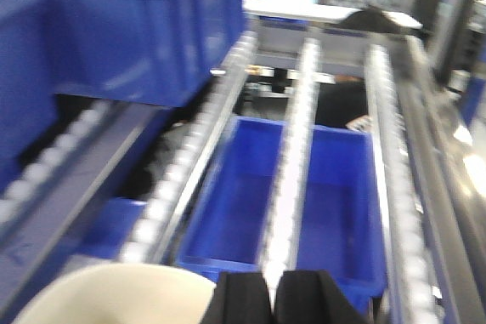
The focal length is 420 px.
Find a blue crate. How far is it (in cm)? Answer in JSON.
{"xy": [142, 49], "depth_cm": 55.2}
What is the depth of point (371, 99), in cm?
78.7
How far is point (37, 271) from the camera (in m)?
0.388
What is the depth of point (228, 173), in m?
1.006
